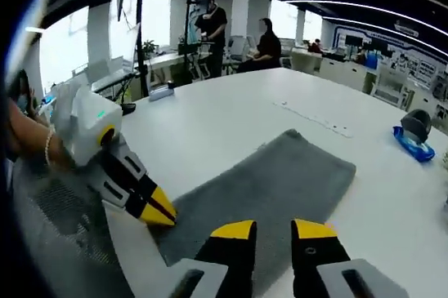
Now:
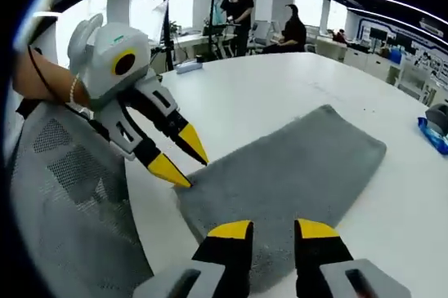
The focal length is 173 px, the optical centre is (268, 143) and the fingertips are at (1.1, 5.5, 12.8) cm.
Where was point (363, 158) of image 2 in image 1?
[331, 181]
